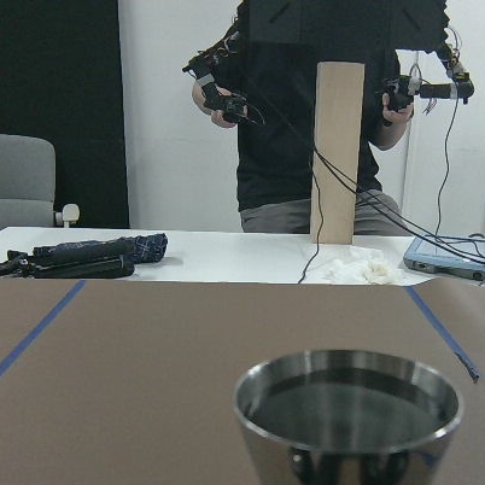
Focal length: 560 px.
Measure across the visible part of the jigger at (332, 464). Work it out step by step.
Real span: about 5.3 cm
Endpoints: (253, 464), (438, 464)
Span in the image = 438 - 253 = 185 px
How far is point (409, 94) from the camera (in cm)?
130.6
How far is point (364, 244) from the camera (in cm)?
131.6
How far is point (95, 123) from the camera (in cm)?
225.0
